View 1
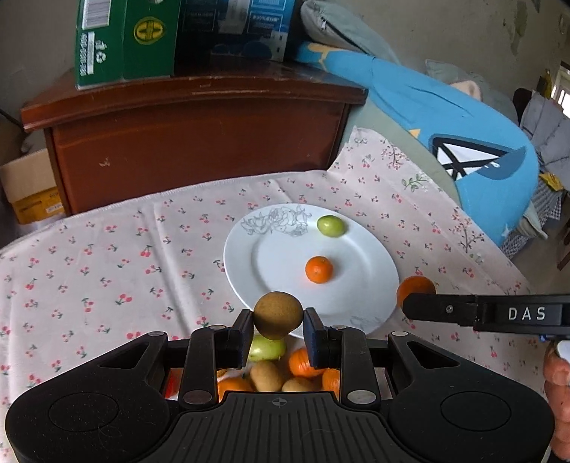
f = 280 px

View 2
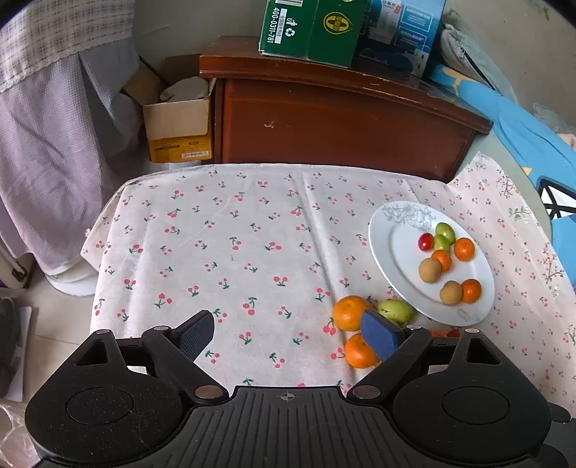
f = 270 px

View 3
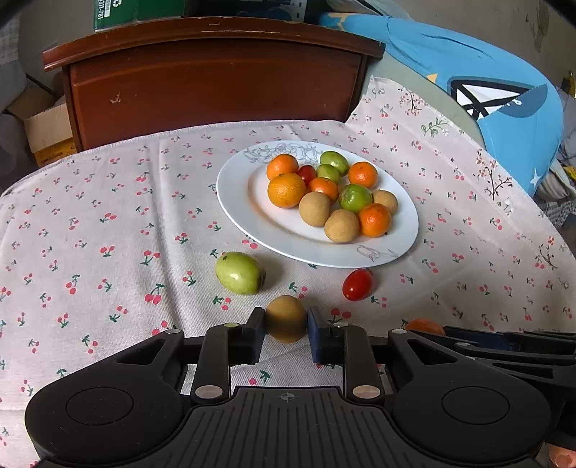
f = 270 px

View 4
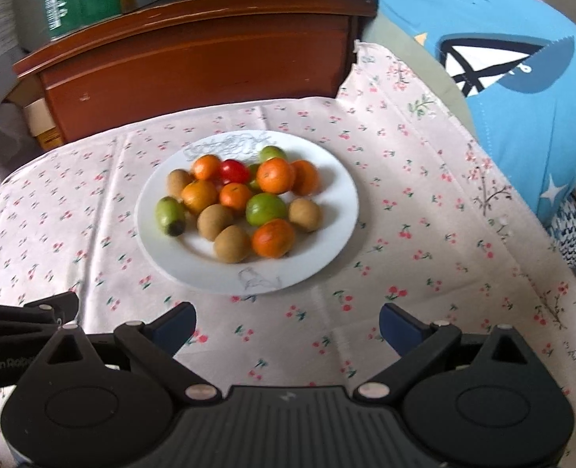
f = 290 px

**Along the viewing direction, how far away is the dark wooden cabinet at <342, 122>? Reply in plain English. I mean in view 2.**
About 13.9 in from the camera.

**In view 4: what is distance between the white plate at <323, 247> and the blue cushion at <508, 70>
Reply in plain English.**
Best guess: 8.1 in.

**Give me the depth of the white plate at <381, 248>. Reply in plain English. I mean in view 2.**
Depth: 12.0 in.

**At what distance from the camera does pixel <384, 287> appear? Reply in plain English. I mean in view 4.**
8.7 in, roughly.

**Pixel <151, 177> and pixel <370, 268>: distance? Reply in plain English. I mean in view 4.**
Roughly 9.1 in in a straight line.

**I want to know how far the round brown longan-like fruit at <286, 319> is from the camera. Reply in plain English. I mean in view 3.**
It's 5.5 in away.

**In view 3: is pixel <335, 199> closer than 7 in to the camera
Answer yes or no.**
No

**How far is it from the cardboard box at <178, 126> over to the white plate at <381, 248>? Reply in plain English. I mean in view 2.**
I get 15.9 in.

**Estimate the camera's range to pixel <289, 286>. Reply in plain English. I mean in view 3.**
The depth is 7.6 in.

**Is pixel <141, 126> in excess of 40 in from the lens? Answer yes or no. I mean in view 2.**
No

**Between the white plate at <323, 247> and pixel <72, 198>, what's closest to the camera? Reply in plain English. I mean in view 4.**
The white plate at <323, 247> is in front.

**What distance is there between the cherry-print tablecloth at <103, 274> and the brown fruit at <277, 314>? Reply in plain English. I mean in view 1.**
The distance is about 8.7 in.

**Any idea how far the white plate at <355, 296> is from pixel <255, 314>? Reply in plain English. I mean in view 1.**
Best guess: 7.0 in.

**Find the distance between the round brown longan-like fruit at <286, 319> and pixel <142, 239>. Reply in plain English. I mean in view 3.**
Around 5.6 in, point to point.

